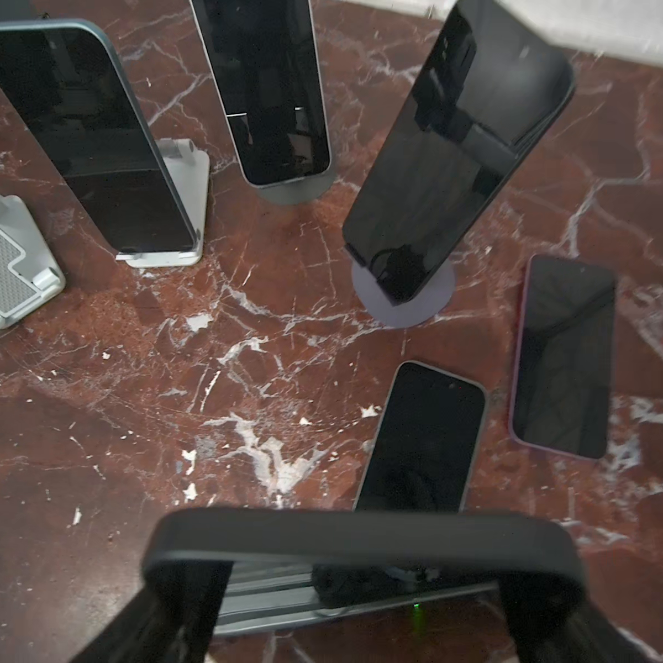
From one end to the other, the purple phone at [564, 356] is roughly 147 mm.
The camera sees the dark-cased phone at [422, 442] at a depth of 273 mm.
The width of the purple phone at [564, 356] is 73 mm.
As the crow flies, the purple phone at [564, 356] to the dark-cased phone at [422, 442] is 129 mm.
